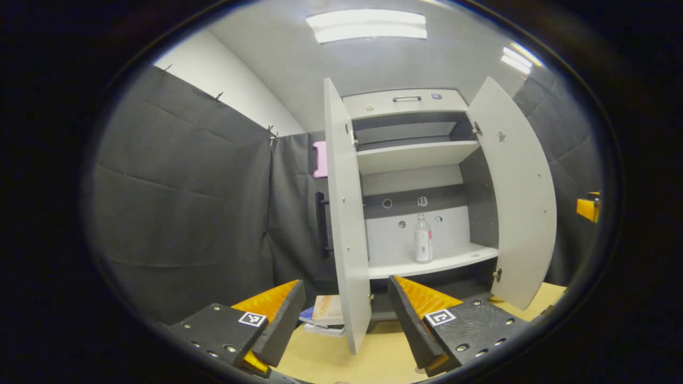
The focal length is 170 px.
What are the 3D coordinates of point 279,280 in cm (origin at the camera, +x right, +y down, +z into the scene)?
(-41.9, 65.3, 95.5)

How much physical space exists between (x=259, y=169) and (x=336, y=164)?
102.3 centimetres

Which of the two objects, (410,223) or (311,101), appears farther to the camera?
(311,101)

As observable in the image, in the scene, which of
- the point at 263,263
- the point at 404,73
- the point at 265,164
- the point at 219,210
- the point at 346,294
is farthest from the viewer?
the point at 404,73

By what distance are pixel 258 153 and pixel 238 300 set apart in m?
1.127

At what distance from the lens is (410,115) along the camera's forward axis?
557 millimetres

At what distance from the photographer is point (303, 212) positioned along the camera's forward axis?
107.1 cm

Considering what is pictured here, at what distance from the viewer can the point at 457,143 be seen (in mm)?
491

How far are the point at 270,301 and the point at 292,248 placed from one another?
0.988m

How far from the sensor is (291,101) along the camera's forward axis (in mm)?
2076

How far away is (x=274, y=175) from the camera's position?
46.22 inches

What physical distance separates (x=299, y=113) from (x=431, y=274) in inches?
111.68

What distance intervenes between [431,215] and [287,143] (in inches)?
46.18

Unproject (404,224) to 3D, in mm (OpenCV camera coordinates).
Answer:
(291, 157, 742)

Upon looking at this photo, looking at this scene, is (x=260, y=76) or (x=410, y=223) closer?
(x=410, y=223)

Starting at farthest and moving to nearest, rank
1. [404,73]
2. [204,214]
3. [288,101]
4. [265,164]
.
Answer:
[288,101] → [404,73] → [265,164] → [204,214]

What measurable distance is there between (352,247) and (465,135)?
68.0cm

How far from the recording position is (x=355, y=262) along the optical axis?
32.4cm

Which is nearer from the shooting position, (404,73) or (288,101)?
(404,73)

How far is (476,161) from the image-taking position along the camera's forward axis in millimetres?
518

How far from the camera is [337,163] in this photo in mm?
299

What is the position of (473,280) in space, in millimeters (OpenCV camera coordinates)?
(588, 435, 493)

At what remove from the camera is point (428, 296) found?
3.77 inches
